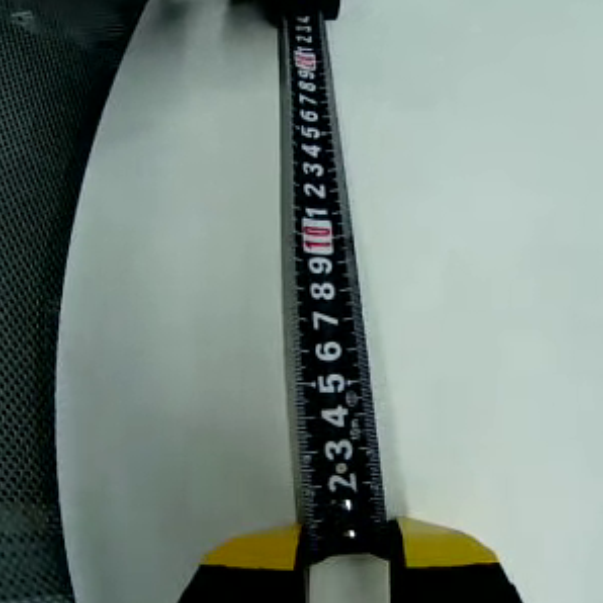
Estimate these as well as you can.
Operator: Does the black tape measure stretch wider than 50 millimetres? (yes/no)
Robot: no
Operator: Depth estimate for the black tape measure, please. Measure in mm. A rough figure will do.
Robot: 119 millimetres
